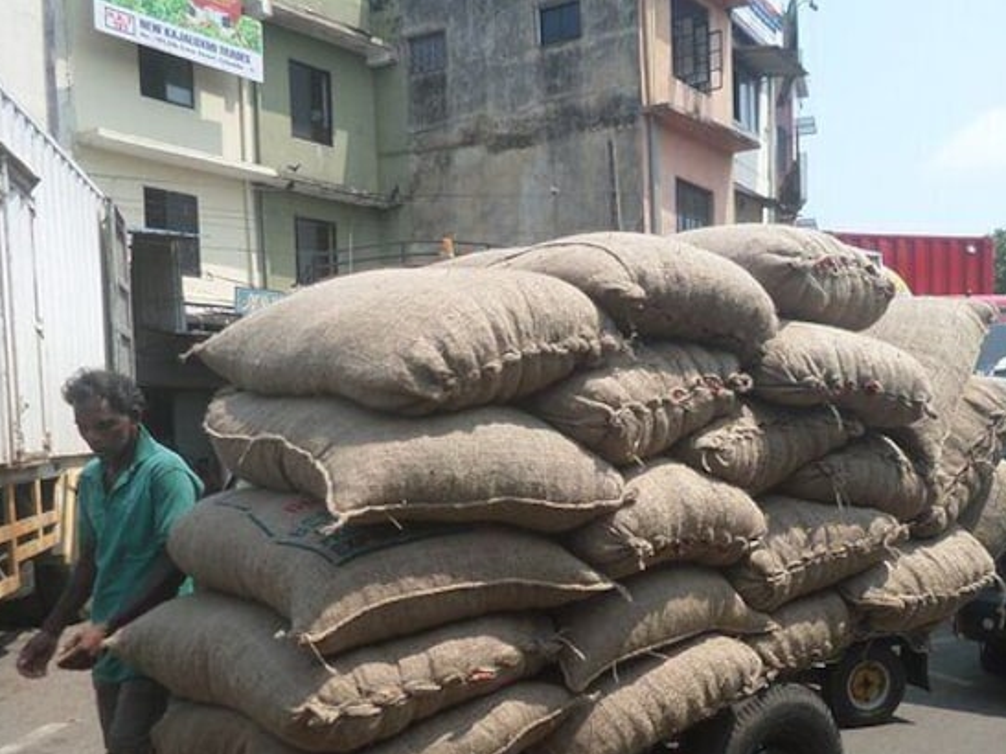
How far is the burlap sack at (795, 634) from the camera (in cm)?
346.1
